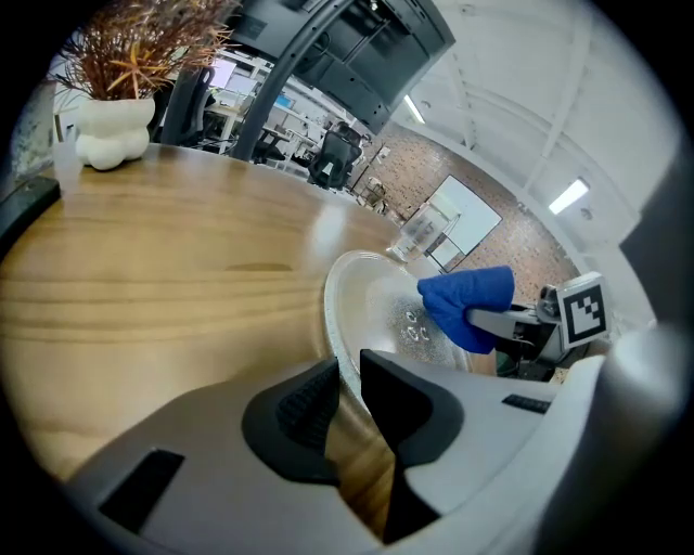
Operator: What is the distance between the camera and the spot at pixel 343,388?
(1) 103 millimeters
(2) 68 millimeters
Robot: 1
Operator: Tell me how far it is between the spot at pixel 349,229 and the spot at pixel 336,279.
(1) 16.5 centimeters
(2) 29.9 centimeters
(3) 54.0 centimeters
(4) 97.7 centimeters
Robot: 1
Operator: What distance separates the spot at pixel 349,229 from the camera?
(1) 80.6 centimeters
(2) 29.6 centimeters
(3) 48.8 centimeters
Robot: 2
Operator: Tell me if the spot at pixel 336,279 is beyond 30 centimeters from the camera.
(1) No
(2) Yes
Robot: 1
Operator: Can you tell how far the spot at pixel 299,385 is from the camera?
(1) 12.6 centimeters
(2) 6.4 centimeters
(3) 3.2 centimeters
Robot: 2
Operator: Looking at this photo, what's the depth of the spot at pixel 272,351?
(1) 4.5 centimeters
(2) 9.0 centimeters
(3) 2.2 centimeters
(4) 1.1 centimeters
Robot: 2
